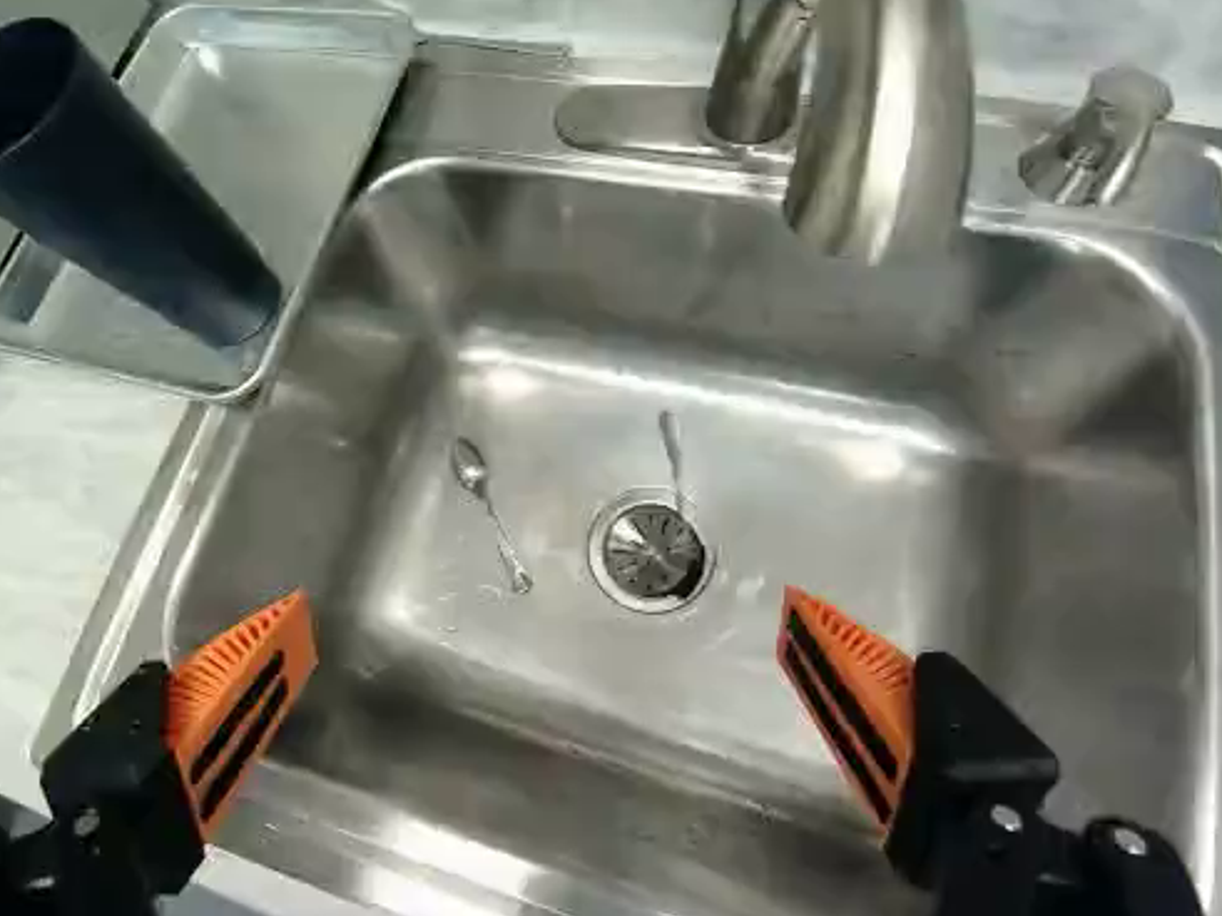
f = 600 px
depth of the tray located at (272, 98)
47.6 centimetres.
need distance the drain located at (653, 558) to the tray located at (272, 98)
49.9 centimetres.
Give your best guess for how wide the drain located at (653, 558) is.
10.0 centimetres.
